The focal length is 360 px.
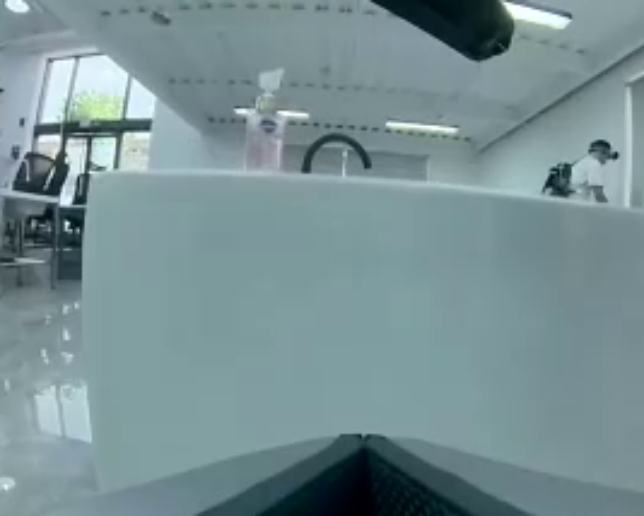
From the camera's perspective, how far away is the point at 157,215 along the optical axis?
239mm

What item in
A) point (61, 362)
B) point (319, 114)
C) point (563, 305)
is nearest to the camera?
point (563, 305)

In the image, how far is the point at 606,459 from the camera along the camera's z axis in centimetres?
21.4

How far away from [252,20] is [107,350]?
156.77 inches

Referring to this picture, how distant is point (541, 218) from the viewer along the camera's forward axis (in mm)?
217

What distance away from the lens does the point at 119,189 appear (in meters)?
0.241

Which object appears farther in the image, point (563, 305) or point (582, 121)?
point (582, 121)

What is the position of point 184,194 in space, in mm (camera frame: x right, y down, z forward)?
(-92, -42, 237)

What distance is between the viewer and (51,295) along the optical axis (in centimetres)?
264.0

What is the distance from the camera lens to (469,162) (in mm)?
4957

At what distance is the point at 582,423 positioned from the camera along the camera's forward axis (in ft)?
0.708

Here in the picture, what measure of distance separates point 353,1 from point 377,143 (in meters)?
2.040

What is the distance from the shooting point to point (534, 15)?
233.4 cm

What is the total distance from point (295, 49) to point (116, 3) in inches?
80.20

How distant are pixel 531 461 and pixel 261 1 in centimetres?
404.9

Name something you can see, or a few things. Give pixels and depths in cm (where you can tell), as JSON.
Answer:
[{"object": "tap", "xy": [324, 141]}, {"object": "freestanding white bathtub", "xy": [425, 336], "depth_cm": 22.5}]

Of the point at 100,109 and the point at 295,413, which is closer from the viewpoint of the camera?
the point at 295,413

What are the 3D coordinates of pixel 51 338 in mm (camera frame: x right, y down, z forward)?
(-1368, 405, 1623)
